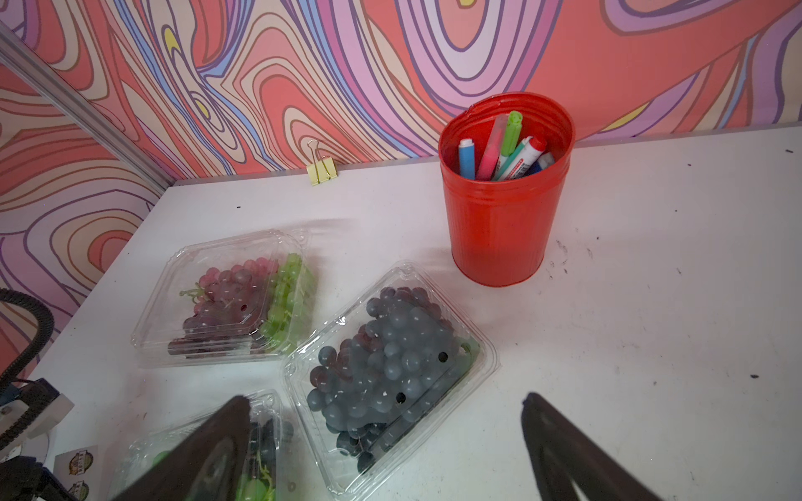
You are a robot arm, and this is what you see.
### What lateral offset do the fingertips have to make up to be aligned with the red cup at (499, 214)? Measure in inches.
3.6 inches right.

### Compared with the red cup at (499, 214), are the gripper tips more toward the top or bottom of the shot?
Bottom.

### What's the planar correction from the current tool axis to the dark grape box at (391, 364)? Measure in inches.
0.1 inches right; 4.2 inches down.

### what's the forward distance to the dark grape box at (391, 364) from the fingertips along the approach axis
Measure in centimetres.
About 11.7 centimetres.

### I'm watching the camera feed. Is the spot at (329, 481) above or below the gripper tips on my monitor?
Below.

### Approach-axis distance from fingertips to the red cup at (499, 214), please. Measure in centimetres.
About 16.1 centimetres.

